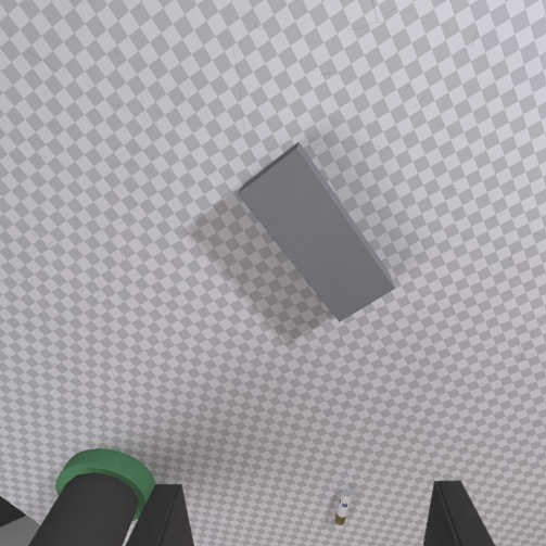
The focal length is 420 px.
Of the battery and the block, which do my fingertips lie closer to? block
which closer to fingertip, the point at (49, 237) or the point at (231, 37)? point at (231, 37)
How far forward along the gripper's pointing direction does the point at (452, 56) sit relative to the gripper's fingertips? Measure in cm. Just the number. 21.9
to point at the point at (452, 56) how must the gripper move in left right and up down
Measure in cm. right by 8.6; up by 10.4
